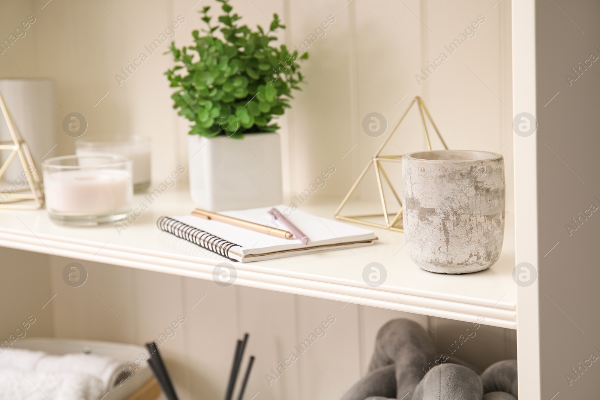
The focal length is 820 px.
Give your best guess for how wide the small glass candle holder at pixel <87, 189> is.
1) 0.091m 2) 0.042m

1

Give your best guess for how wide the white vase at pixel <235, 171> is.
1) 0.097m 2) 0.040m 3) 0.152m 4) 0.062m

1

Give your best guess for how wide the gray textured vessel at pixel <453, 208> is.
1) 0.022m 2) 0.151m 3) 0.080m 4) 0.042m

3

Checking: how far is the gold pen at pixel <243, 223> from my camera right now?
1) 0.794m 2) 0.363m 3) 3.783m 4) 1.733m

1

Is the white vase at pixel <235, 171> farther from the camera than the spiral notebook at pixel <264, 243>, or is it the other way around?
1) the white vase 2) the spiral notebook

1

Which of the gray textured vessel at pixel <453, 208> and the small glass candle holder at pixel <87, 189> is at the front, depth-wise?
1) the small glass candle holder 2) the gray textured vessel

2

